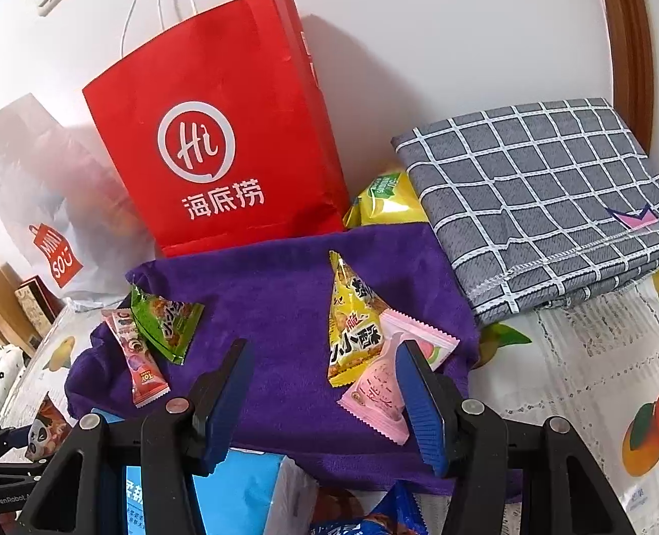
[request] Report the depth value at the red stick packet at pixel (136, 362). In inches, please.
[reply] The red stick packet at pixel (136, 362) sits about 9 inches away.
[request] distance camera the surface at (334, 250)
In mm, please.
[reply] Looks like 294 millimeters.
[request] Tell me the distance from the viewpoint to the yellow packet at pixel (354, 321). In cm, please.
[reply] 20 centimeters or so.
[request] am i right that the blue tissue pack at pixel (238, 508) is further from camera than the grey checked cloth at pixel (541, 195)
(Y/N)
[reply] N
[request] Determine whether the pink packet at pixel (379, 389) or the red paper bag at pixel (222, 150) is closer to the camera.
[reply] The pink packet is nearer the lens.
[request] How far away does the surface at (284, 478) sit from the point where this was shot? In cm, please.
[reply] Around 12 centimeters.
